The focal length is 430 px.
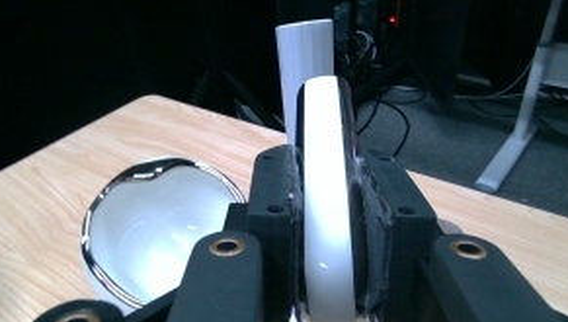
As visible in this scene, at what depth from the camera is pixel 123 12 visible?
1.296 metres

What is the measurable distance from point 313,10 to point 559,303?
1.427m

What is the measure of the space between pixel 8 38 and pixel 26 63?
7.3 centimetres

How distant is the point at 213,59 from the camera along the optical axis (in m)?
1.560

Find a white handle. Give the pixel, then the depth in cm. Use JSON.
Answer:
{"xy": [328, 217], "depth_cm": 8.8}

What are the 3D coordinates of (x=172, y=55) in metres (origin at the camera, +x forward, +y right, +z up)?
(1.472, -0.382, 0.364)

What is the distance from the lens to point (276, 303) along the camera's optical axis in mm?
82

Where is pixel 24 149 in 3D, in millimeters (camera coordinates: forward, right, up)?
(1172, -715, 32)

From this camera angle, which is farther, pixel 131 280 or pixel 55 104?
pixel 55 104

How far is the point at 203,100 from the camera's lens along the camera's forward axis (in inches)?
64.21

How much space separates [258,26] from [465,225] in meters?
1.357

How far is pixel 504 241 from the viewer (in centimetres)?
39.4

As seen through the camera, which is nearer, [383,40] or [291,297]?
[291,297]

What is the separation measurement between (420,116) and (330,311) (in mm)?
1918

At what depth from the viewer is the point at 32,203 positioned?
523mm

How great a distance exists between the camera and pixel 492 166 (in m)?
1.496

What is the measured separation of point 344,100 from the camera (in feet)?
0.405

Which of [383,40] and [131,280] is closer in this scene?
[131,280]
